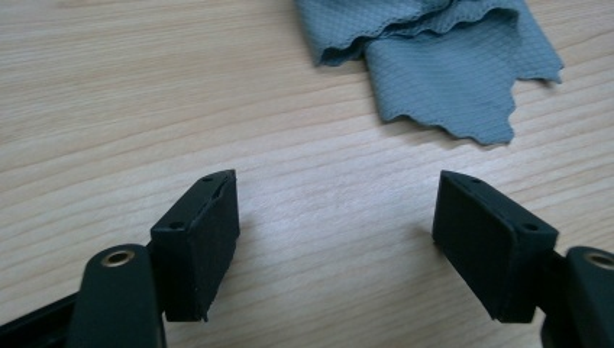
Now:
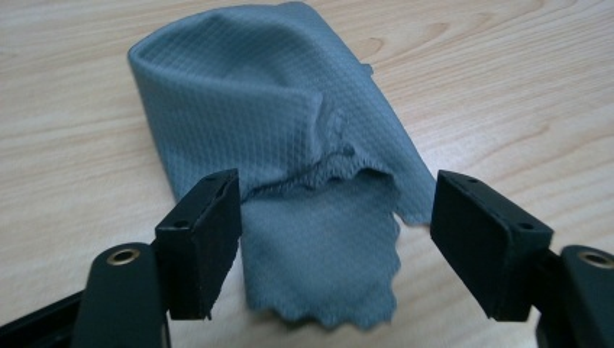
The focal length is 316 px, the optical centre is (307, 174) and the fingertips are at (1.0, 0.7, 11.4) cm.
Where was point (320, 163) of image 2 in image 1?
[448, 8]
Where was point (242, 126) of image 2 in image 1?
out of view
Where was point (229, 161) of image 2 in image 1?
[364, 3]
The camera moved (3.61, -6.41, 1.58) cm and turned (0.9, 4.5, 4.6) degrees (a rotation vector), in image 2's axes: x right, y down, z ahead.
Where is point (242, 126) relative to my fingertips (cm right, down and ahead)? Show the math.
Same point in image 1: out of view, so can't triangulate
Estimated depth ≈ 12.1 cm
Right of the camera = (x - centre x) * depth / focal length = (242 - 307) * 12.1 / 316 = -2.5 cm
Down from the camera = (y - centre y) * depth / focal length = (126 - 174) * 12.1 / 316 = -1.8 cm
From the fingertips = (right, down, depth) - fingertips = (-2.5, -1.8, 12.1) - (1.0, 0.7, 11.4) = (-3.5, -2.5, 0.7) cm
Between the fingers? no
